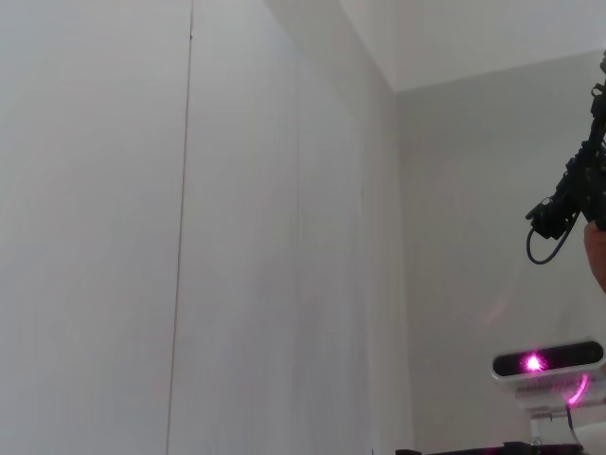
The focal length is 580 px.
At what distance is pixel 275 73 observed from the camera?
1.069 m

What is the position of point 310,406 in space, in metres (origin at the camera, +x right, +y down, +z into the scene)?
(0.023, 0.308, 1.014)

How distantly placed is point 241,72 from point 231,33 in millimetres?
62

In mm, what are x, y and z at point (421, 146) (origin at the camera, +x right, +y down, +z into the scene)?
(393, -263, 1815)

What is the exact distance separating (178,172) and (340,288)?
1.854 ft

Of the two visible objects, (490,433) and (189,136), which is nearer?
(189,136)

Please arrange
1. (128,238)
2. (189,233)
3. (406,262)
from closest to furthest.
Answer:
1. (128,238)
2. (189,233)
3. (406,262)

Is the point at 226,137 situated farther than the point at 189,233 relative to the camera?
Yes

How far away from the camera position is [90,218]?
23.88 inches

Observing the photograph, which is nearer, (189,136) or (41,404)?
(41,404)

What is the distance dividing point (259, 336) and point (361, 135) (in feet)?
2.539

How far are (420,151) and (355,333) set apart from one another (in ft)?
2.525

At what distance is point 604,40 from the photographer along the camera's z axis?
165.4cm

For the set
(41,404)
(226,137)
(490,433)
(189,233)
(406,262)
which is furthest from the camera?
(406,262)

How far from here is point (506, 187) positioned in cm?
166.3

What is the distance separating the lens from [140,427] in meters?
0.632

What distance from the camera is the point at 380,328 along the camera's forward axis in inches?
56.26

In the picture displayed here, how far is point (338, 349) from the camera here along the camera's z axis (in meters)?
1.166

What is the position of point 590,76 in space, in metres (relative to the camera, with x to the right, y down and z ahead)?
(0.832, -0.437, 1.651)

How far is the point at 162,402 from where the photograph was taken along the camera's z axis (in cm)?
66.8

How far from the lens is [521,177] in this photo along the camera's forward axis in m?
1.652

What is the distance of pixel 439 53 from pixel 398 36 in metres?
0.170

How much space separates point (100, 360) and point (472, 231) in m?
1.293
